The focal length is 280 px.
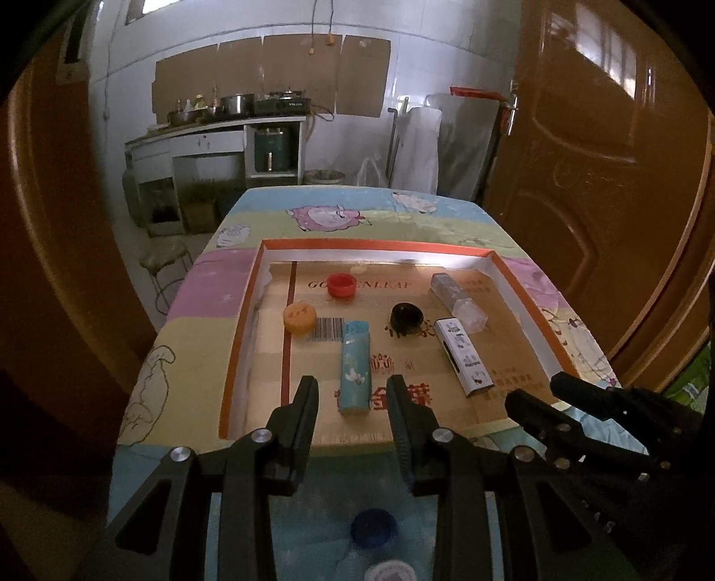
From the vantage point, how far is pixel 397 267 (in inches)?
12.76

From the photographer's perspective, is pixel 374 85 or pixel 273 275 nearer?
pixel 273 275

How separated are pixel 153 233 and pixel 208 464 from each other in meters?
2.126

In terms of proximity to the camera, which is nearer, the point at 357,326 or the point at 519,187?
the point at 357,326

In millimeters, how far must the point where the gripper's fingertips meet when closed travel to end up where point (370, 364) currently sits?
90

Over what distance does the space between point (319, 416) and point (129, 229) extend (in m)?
2.447

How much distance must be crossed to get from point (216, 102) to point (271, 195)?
1.730 metres

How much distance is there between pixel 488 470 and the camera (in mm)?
64

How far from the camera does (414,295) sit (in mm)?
289

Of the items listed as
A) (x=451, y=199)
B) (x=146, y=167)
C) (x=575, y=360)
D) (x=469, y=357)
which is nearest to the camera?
(x=469, y=357)

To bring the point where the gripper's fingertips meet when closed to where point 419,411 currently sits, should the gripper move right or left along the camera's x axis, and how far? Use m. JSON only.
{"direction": "right", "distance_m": 0.023}

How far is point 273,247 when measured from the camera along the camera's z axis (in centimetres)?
29.6

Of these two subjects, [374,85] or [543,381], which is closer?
[543,381]

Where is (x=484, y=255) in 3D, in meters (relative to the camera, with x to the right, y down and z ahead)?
(0.172, -0.075, 0.333)

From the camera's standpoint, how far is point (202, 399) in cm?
17.9

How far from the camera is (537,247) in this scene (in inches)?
27.63

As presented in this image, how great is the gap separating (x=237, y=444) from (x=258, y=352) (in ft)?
0.495

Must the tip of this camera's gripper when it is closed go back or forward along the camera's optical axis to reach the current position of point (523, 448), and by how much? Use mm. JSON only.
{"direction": "back", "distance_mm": 65}

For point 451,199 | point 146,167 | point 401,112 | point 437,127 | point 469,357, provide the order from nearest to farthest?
point 469,357
point 451,199
point 437,127
point 146,167
point 401,112

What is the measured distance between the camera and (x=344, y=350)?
0.215m

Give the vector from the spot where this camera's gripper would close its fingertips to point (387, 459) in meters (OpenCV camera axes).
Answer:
(0.022, 0.065, 0.035)

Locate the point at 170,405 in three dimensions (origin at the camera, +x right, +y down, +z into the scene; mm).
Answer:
(-143, 72, 168)

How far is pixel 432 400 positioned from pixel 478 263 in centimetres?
21.7

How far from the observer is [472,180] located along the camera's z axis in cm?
115.8

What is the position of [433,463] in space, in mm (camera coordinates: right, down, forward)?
(23, 45, 71)

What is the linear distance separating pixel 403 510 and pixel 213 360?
0.603ft

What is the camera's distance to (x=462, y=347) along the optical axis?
0.739 feet
